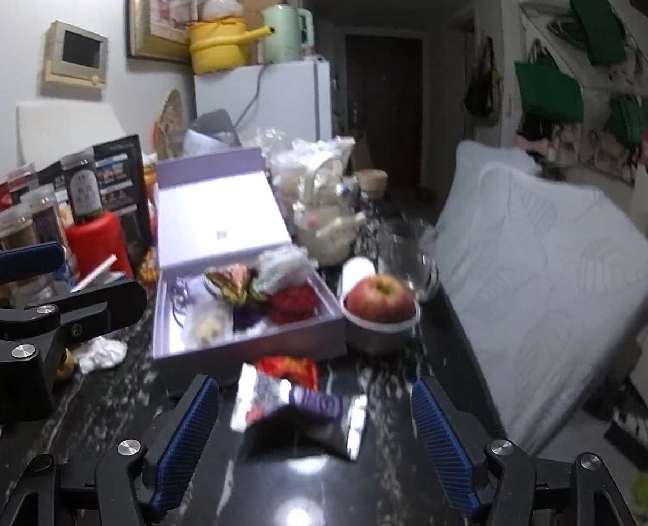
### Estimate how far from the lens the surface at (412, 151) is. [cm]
roughly 379 cm

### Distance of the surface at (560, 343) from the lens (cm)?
roughly 35 cm

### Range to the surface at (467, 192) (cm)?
roughly 95 cm

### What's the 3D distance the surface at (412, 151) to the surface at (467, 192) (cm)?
roughly 313 cm

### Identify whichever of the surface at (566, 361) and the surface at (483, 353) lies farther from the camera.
the surface at (483, 353)

